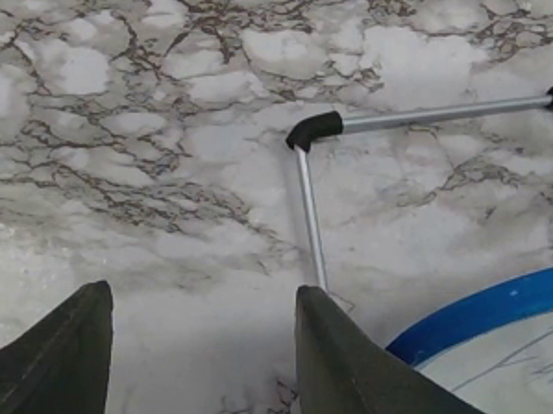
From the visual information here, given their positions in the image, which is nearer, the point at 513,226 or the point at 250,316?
the point at 250,316

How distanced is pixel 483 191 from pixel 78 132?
0.618 feet

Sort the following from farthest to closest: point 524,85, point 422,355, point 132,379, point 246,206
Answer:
point 524,85, point 246,206, point 132,379, point 422,355

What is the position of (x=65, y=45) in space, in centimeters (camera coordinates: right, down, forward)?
(-8.8, -6.8, 29.8)

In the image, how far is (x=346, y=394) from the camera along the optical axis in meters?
0.090

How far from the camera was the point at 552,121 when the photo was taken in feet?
1.200

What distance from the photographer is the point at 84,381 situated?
12.0 cm

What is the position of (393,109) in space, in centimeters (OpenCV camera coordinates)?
(5.4, -4.5, 34.0)

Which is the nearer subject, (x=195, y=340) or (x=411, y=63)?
(x=195, y=340)

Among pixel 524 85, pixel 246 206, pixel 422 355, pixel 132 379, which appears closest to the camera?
pixel 422 355

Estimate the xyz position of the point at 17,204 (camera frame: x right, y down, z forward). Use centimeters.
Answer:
(-10.4, -0.1, 28.4)

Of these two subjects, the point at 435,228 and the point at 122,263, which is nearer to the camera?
the point at 122,263

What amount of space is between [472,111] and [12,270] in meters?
0.222

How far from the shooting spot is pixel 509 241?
1.146 ft

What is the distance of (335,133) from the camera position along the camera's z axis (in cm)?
32.8

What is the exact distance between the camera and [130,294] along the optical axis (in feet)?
0.961

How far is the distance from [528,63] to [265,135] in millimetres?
144

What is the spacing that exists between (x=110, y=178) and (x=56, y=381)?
0.665ft

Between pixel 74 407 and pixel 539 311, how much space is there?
7.1 cm

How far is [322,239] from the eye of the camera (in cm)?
32.1

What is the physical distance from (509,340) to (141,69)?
0.222 metres

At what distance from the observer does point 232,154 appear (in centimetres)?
31.4

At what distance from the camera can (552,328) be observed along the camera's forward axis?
12.4cm
